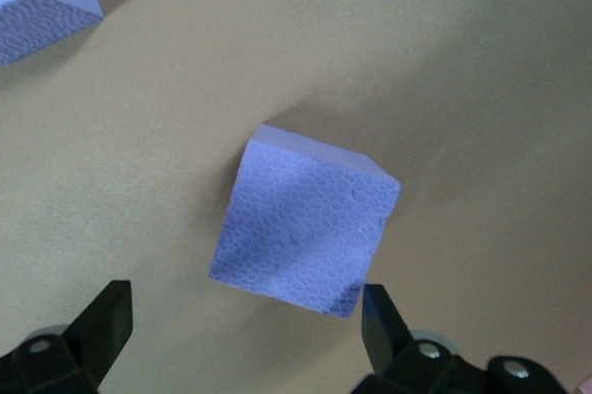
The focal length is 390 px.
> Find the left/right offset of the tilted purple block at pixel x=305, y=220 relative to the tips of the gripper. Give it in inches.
0.9in to the right.
